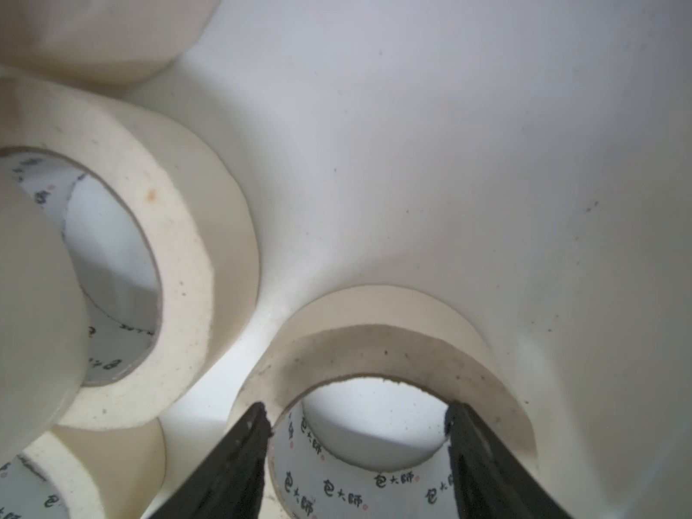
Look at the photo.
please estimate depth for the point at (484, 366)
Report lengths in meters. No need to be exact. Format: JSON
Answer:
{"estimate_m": 0.09}
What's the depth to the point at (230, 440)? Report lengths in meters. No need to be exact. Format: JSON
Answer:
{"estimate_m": 0.08}
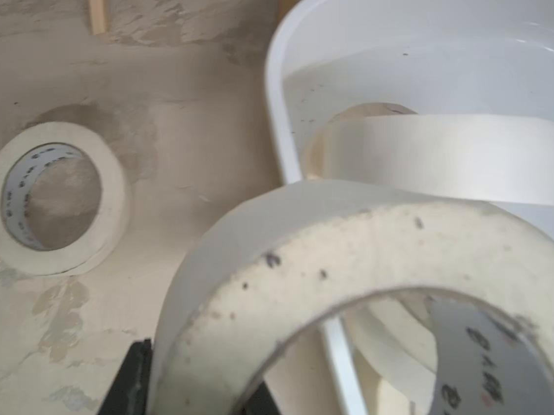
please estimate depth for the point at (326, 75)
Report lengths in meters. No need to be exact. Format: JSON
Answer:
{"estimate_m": 0.31}
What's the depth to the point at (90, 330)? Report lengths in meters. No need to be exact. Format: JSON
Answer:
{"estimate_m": 0.25}
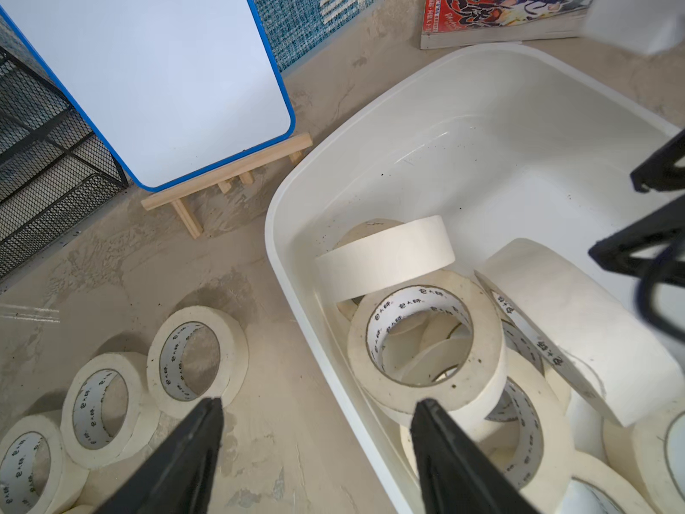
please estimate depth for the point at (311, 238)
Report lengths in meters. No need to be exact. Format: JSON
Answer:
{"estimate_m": 0.33}
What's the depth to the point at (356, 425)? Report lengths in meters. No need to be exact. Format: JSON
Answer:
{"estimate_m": 0.22}
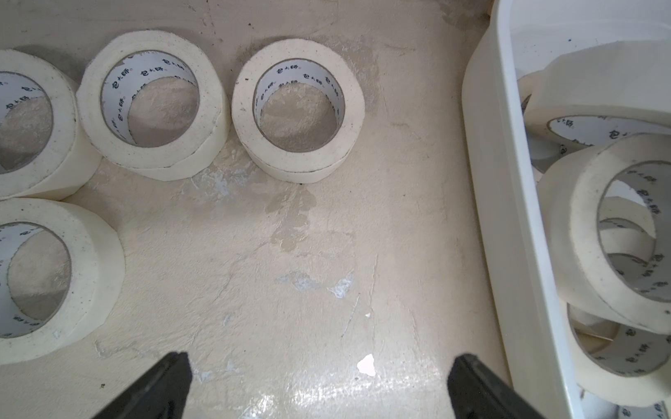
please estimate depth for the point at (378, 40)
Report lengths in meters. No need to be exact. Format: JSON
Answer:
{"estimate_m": 0.29}
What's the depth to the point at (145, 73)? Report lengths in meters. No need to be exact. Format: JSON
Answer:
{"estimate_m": 0.24}
